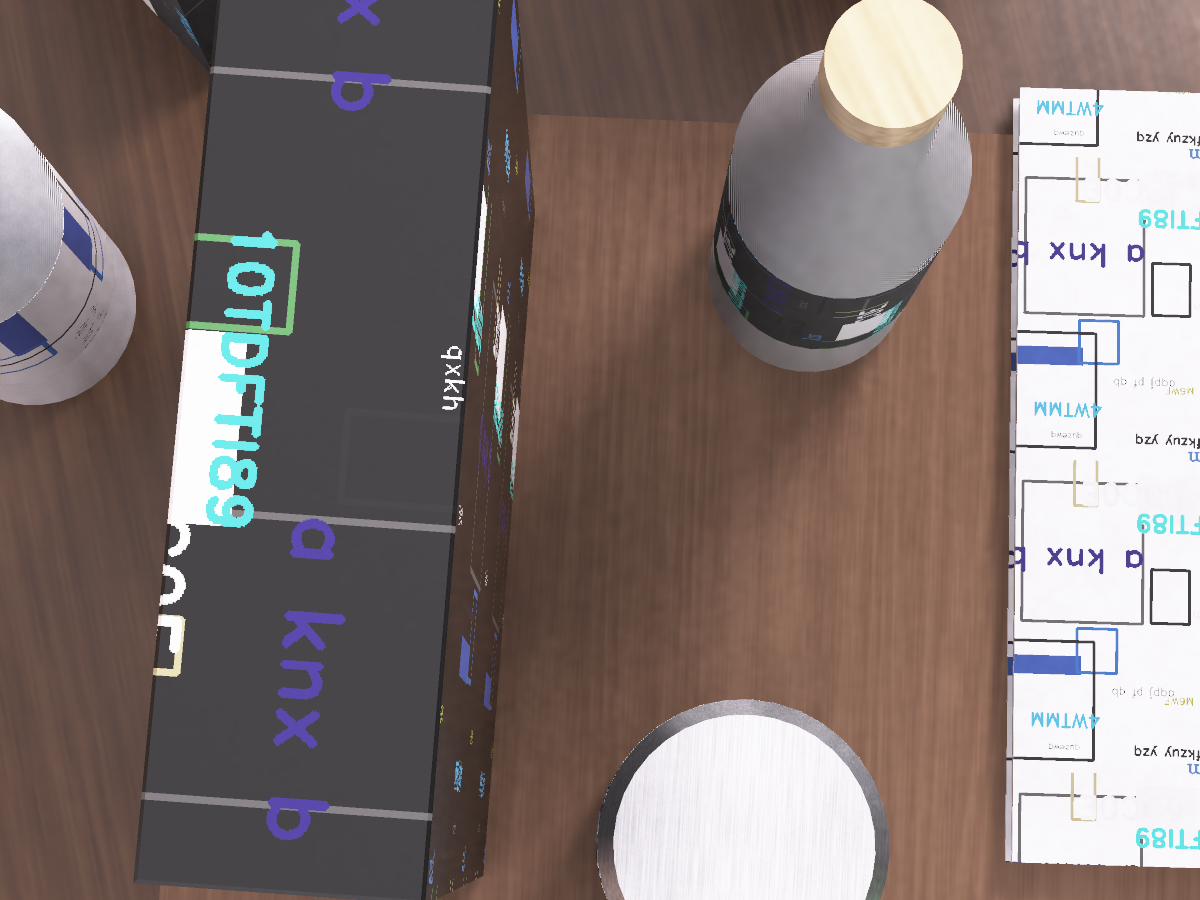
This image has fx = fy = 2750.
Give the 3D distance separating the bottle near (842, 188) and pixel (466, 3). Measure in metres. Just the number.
0.144
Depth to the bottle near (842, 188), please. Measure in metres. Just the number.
0.647
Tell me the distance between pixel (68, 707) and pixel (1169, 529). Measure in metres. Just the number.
0.326
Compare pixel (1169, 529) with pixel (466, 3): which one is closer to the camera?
pixel (466, 3)
